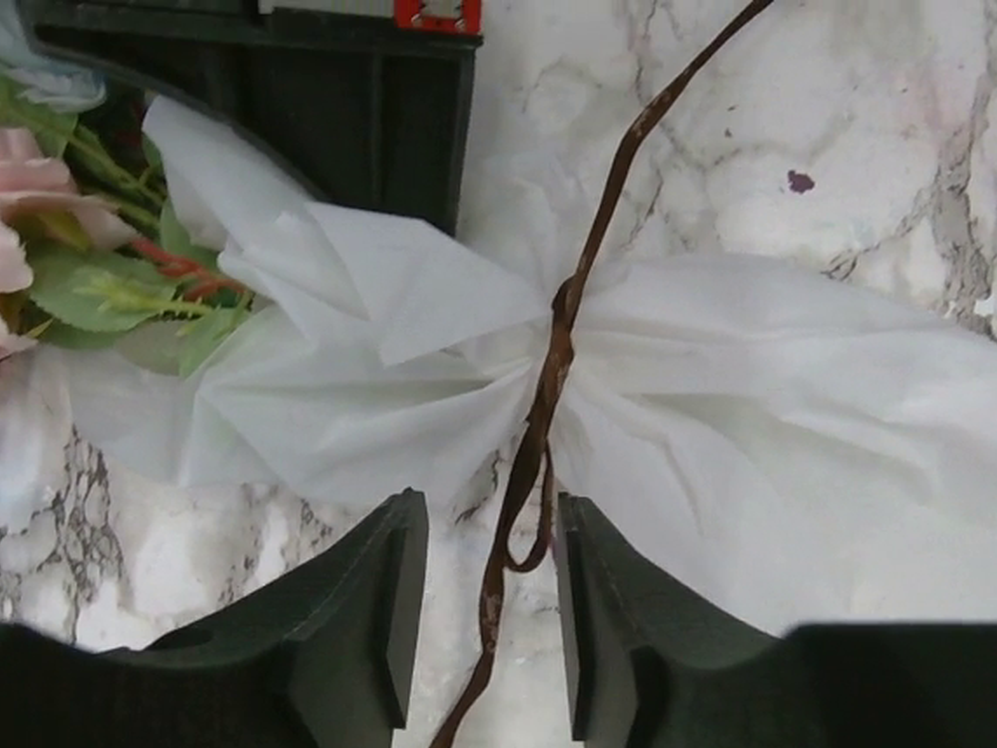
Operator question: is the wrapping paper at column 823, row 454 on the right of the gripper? Yes
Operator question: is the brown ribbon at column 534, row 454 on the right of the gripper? Yes
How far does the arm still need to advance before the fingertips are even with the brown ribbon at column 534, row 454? 55 millimeters
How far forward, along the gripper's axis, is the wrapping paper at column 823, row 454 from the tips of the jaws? 43 millimeters
